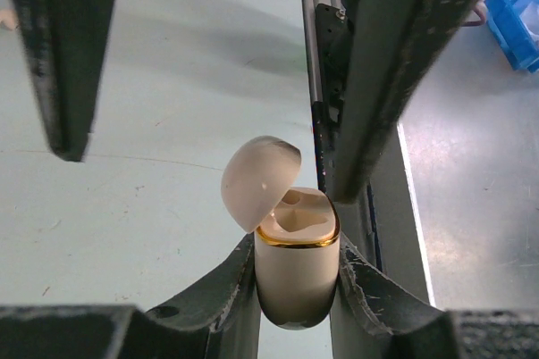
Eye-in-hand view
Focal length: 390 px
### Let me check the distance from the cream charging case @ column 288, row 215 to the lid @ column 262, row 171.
Just about 1.5 centimeters.

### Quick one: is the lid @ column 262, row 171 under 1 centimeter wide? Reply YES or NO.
NO

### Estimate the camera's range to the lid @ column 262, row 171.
About 9.2 centimeters.

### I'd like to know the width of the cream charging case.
2.3 centimeters or so.

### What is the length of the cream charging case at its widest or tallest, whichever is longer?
Roughly 5.1 centimeters at its longest.

